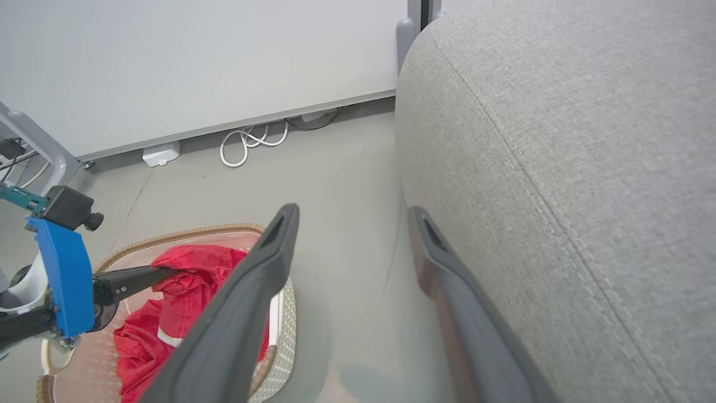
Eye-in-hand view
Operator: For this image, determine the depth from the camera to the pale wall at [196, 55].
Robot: Roughly 58.4 cm.
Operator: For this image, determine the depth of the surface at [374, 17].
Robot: Roughly 57.7 cm.
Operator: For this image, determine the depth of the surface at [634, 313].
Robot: Roughly 10.9 cm.
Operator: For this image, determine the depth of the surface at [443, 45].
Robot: Roughly 28.6 cm.
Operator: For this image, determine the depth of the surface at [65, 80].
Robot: Roughly 57.4 cm.
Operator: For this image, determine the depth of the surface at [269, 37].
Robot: Roughly 57.8 cm.
